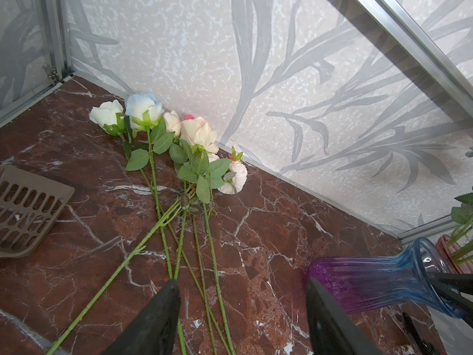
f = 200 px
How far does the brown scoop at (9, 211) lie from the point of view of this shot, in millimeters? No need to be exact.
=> 262
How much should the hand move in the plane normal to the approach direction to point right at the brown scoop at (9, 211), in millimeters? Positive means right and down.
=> [-305, 68]
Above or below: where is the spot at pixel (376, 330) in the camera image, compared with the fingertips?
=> below
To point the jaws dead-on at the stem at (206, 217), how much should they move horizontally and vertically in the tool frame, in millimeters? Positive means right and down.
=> [-64, 147]
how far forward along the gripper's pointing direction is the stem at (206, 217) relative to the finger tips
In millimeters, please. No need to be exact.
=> 245
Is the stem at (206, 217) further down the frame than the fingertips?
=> no
